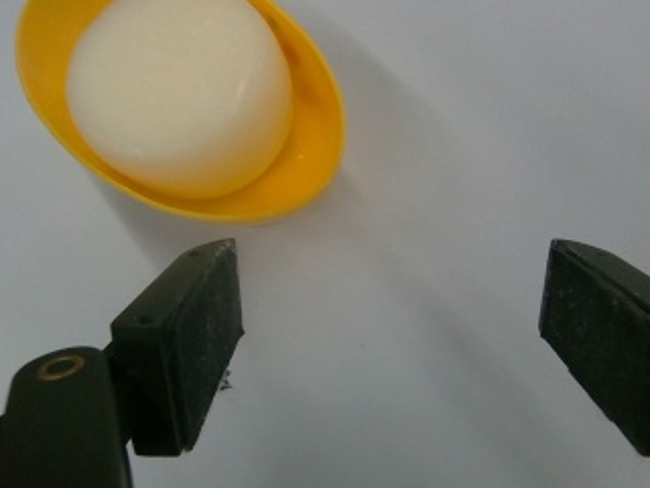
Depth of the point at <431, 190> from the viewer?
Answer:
173 mm
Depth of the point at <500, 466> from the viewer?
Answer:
142 mm
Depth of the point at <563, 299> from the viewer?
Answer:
86 mm
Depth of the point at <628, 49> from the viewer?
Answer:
173 mm
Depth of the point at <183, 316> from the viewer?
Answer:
71 mm
